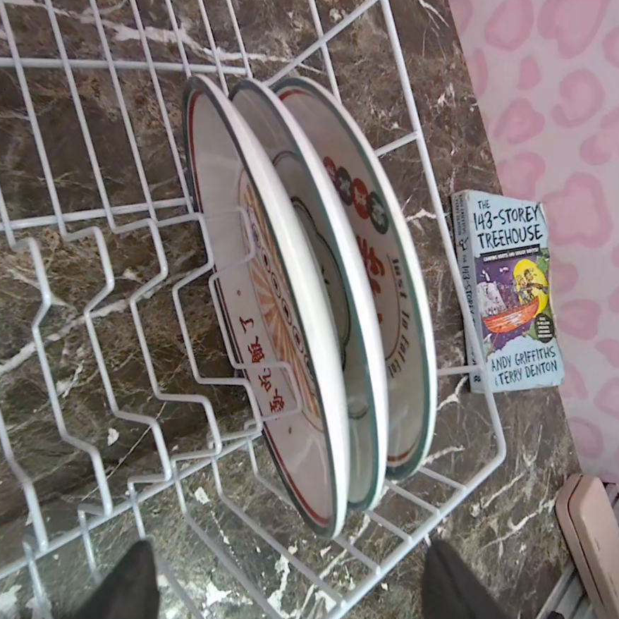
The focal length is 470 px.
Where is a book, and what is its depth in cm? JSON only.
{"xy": [500, 228], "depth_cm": 51.7}
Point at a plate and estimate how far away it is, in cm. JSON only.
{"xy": [302, 175], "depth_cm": 16.0}
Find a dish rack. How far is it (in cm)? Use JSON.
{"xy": [199, 486], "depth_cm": 30.1}
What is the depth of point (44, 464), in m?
0.252
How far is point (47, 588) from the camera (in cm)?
24.5
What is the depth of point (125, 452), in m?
0.277
